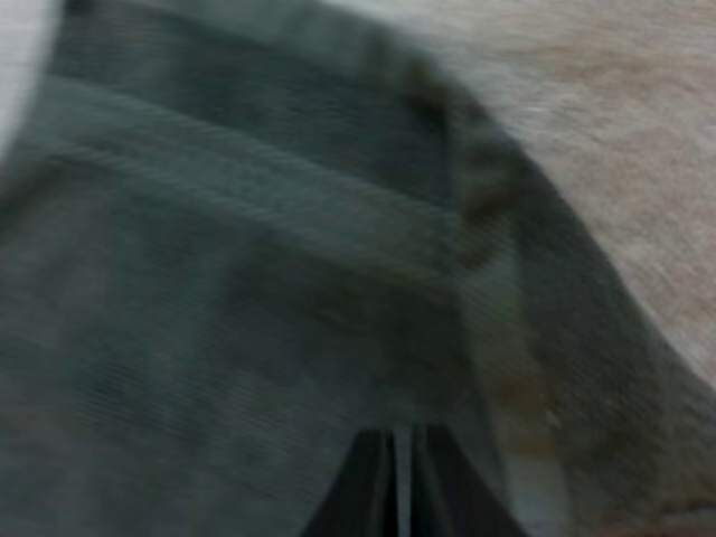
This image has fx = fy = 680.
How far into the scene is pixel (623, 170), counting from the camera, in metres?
0.218 metres.

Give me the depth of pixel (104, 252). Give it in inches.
9.8 inches.

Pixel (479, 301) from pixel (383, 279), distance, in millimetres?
33 millimetres.

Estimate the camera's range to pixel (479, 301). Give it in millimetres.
228 millimetres.

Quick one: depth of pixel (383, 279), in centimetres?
23.3 centimetres.

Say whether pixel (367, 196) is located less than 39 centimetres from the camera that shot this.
Yes.

